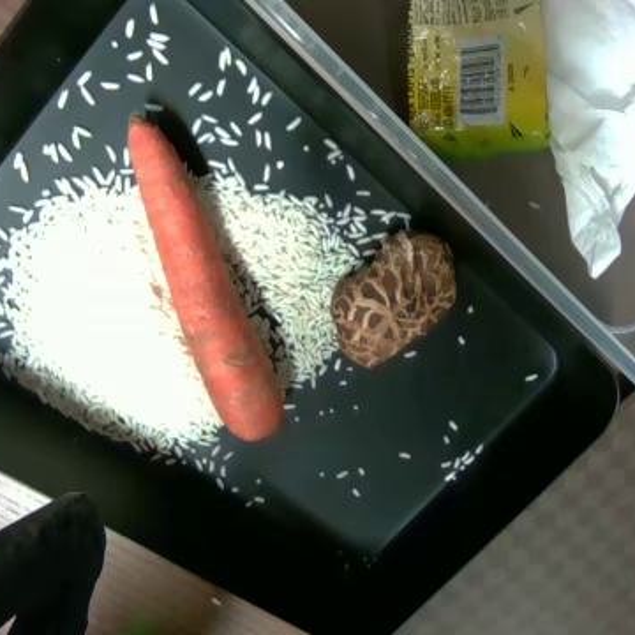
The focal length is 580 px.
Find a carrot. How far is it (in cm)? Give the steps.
Pixel: (203, 284)
Opposite edges: (129, 128), (265, 436)
Size in the image = √((265 - 129)² + (436 - 128)²) = 337 px
Physical size ≈ 13.2 cm
Distance = focal length × physical size / size in the image = 580 × 13.2 / 337 = 22.7 cm
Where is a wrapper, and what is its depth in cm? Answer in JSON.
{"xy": [477, 73], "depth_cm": 20.9}
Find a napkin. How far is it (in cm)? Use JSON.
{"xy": [609, 89], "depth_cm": 22.6}
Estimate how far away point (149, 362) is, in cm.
25.2
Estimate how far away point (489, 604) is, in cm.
34.2
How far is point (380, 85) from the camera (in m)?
0.229
